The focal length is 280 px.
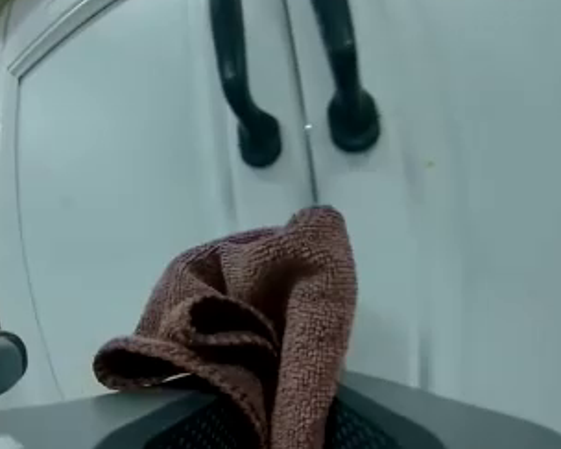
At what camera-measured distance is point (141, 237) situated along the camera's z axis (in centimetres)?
13.9

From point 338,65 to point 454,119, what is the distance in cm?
4.7

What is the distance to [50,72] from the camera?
0.539 ft

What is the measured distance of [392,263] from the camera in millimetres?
97

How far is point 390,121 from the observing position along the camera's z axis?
0.092 metres

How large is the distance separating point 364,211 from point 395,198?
1.2 cm

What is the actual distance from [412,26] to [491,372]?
14.0 cm

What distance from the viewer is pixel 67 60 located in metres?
0.157

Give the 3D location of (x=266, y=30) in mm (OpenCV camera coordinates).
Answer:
(-6, -84, 106)

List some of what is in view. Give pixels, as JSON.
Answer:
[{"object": "cloth", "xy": [268, 318]}]

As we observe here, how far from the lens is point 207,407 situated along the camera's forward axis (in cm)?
6.9

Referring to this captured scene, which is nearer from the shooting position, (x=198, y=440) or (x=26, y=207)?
(x=198, y=440)

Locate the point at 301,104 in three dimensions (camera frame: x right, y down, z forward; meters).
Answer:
(0.008, -0.047, 0.104)

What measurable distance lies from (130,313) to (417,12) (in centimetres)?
20.4

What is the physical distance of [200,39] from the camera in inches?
4.71

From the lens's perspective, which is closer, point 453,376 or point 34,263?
point 453,376

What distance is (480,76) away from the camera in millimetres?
83

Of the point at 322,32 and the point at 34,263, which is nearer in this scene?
the point at 322,32
